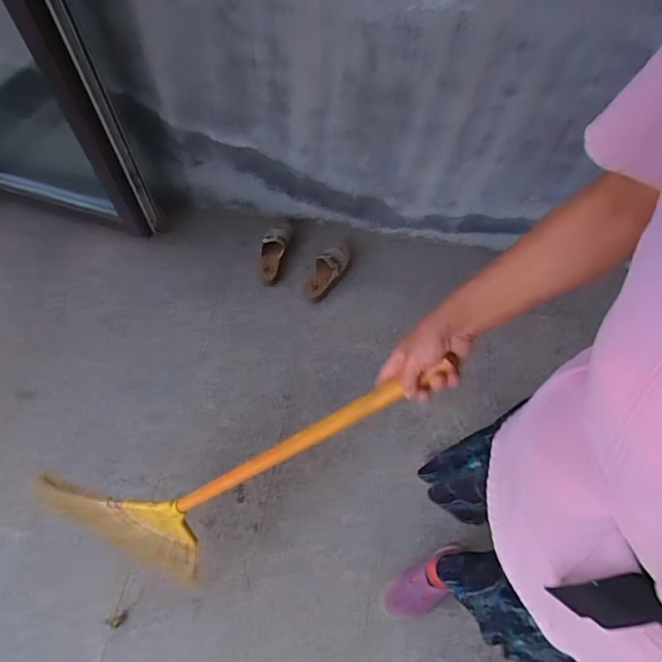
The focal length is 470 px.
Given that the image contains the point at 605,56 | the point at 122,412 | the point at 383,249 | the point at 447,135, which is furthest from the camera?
the point at 383,249

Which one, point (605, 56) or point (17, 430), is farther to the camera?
point (17, 430)

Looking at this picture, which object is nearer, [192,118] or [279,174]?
[192,118]

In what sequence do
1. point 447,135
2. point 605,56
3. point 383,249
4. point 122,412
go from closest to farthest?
1. point 605,56
2. point 447,135
3. point 122,412
4. point 383,249

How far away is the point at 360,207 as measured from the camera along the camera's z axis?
58.08 inches

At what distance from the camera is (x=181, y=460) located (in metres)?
1.267

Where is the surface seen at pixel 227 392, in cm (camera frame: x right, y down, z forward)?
(-29.9, 17.5, 135.5)

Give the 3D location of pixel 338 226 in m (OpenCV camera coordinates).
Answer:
(0.024, -0.363, 1.618)

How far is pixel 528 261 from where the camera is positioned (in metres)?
0.476

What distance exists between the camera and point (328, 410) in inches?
52.44

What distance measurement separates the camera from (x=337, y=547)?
1.188 m

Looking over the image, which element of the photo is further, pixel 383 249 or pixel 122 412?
pixel 383 249

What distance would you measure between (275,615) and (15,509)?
0.725 metres

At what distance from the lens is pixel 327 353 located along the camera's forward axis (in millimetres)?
1416

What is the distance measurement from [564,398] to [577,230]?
0.171m

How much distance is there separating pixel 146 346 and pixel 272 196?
2.009 ft

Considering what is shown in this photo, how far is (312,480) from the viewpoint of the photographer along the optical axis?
49.47 inches

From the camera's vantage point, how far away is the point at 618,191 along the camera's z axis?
16.83 inches

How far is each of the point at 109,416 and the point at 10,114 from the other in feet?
3.040

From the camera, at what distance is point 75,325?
142.9cm

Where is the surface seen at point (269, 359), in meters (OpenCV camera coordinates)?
(-0.182, 0.084, 1.399)

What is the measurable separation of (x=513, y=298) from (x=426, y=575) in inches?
33.49

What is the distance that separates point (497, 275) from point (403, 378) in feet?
0.513
